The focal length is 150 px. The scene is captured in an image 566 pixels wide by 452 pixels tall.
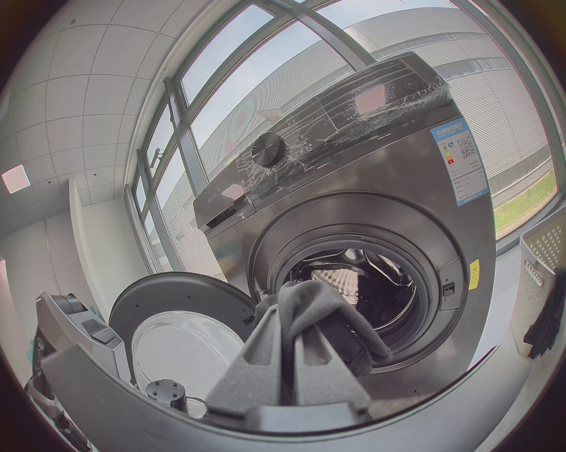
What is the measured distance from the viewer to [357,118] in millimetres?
165

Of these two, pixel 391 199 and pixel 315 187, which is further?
pixel 315 187

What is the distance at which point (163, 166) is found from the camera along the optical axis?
1.687 metres

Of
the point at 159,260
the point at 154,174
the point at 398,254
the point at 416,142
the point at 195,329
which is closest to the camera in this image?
the point at 416,142

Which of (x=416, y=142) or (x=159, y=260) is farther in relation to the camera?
(x=159, y=260)

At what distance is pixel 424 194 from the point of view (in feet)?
0.516

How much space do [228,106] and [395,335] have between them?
5.502ft

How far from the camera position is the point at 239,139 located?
109.8cm

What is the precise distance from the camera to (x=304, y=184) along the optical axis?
0.759ft

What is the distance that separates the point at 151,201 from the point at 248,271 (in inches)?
110.78

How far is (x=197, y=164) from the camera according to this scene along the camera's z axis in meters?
1.283

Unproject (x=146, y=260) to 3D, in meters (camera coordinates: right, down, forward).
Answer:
(-2.933, 0.755, 2.546)

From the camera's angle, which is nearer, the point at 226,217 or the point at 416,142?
the point at 416,142

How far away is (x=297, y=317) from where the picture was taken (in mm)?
70

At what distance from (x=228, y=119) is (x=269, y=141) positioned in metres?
1.252

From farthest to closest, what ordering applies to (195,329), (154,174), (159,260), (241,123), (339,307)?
1. (159,260)
2. (154,174)
3. (241,123)
4. (195,329)
5. (339,307)

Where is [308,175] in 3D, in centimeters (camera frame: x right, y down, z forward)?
(3.7, -7.5, 22.4)

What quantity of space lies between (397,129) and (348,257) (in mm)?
445

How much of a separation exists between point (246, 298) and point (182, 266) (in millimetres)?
2345

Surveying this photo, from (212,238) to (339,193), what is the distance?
0.333 meters

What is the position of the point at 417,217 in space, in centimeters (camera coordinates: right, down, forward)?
(18.6, -1.0, 17.1)

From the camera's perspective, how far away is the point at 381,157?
171mm

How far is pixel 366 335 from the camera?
0.210ft
